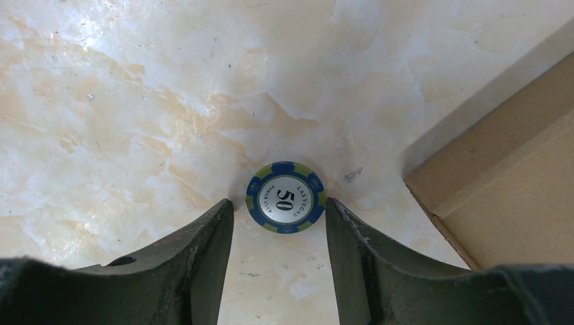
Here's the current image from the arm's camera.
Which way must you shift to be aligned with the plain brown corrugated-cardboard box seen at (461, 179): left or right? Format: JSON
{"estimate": "right"}
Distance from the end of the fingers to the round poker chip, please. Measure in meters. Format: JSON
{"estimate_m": 0.005}
